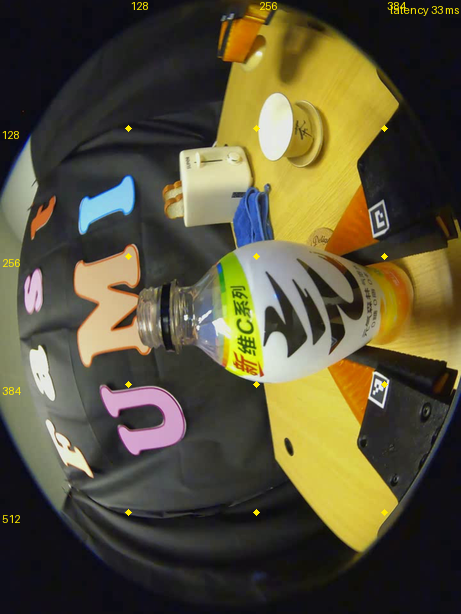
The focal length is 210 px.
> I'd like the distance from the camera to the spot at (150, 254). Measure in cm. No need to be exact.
65
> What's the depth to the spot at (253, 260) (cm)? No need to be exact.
7
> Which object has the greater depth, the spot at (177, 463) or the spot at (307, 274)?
spot at (177, 463)
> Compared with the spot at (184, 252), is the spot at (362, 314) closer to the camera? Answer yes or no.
yes
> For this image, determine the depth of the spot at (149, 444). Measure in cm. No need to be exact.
60
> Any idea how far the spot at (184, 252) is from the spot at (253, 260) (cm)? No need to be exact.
67
